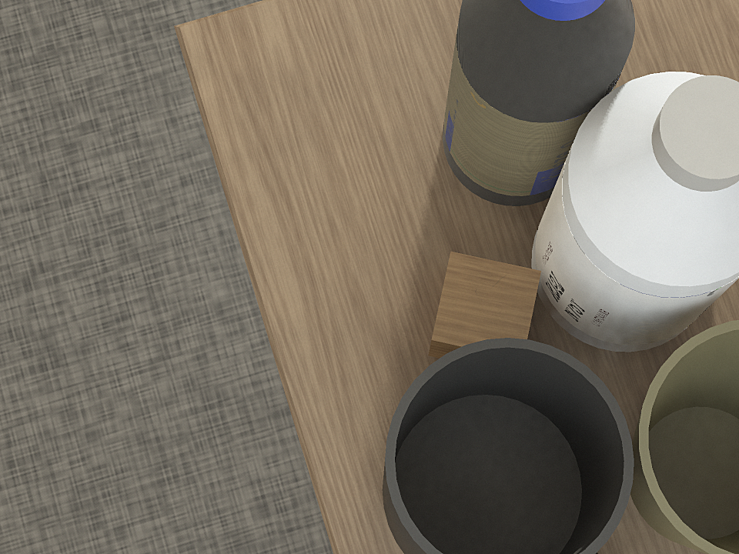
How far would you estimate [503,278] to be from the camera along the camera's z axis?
57.8 centimetres

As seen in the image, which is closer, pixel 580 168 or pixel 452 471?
pixel 580 168

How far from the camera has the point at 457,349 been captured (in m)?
0.500

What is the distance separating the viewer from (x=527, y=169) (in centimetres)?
56.9

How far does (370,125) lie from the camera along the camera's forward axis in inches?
24.61

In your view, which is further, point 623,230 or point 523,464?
point 523,464

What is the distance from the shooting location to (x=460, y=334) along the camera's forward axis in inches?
22.60

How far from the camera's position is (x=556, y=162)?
567 mm

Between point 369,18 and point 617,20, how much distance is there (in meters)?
0.165

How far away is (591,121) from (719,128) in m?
0.058

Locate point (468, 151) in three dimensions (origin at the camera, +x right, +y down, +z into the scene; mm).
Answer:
(35, -44, 579)

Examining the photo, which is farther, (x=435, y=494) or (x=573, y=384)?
(x=435, y=494)

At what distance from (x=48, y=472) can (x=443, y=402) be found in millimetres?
846

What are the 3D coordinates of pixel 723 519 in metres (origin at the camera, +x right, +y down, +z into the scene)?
(0.128, 0.088, 0.589)

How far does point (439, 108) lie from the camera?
62.6 cm

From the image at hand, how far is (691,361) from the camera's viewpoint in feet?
1.721

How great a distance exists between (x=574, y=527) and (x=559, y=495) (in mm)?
13

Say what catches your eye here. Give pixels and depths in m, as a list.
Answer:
- cube (483, 302): 0.577 m
